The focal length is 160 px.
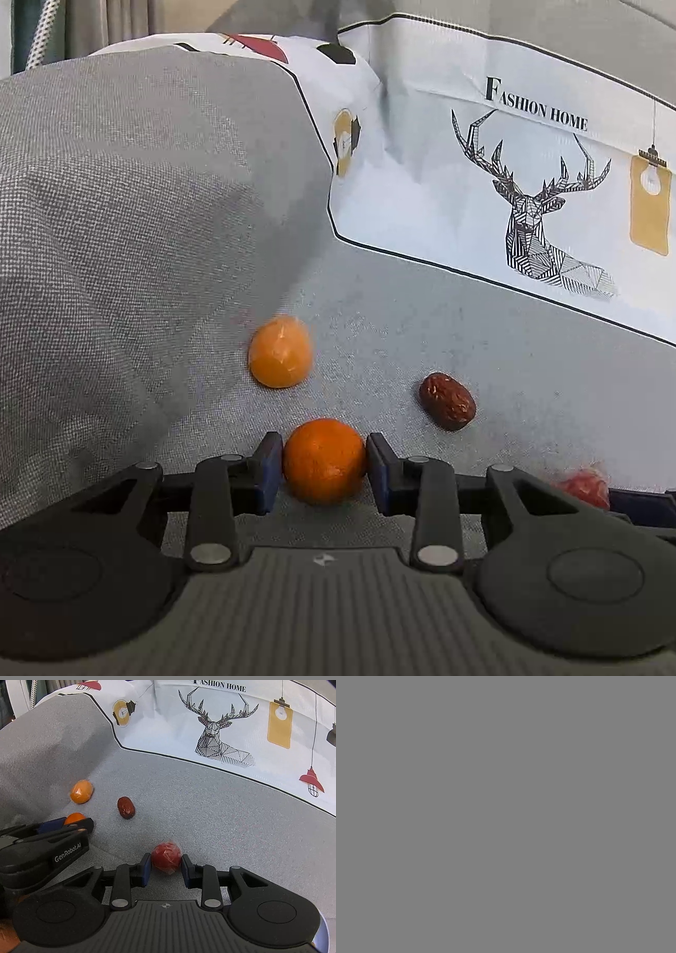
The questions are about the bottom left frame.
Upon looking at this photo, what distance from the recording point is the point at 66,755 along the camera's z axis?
19.2 centimetres

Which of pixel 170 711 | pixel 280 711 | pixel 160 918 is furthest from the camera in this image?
pixel 170 711

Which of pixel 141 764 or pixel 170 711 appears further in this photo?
pixel 170 711

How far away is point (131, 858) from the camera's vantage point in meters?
0.175

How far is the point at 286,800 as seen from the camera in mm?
213

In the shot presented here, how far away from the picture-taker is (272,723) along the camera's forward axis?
0.239 meters

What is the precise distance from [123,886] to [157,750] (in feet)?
0.923

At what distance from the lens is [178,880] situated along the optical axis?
0.520 feet

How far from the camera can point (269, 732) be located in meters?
0.249

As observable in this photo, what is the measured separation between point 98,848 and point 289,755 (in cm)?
39.9

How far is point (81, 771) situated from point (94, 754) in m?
0.040

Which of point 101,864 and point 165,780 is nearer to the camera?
point 101,864

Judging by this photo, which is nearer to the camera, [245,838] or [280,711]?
[245,838]

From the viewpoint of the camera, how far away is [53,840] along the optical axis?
9.4 cm

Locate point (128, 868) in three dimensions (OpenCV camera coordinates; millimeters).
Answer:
(-24, 30, 92)

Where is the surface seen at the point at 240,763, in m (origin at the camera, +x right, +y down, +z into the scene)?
(0.143, -0.111, 0.265)

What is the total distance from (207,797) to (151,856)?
132 millimetres

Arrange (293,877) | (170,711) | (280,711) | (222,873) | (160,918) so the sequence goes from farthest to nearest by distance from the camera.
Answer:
(170,711) > (280,711) > (293,877) > (222,873) > (160,918)

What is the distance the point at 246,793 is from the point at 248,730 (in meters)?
0.166

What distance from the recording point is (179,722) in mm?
322

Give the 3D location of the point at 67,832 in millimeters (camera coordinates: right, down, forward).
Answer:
(-84, 10, 113)

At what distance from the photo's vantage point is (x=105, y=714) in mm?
228

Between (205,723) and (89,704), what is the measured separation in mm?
248
